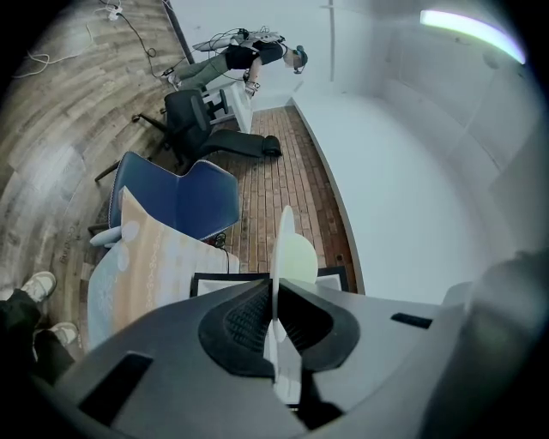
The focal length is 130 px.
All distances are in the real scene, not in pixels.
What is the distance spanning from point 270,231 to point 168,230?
59.9cm

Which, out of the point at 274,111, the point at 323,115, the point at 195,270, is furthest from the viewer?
the point at 274,111

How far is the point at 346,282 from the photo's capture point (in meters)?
0.296

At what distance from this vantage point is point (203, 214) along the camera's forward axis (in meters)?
0.650

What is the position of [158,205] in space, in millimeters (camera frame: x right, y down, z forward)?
(-638, -69, 572)

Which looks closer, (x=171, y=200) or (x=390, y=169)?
(x=171, y=200)

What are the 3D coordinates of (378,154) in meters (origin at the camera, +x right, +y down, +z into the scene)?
(0.861, -0.521, 0.834)

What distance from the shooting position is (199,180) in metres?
0.683

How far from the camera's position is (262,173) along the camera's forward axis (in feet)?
3.574

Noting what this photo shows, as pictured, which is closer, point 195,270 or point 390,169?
point 195,270

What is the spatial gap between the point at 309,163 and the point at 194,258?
108.5 cm

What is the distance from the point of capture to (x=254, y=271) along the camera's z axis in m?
0.746

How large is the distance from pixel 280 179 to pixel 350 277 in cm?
85.5

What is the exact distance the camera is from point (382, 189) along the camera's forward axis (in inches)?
27.59

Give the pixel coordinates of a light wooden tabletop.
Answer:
[151,266]

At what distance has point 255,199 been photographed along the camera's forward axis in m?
0.977

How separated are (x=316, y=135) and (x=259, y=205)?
2.692 feet

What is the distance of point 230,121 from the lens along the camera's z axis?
1.732m
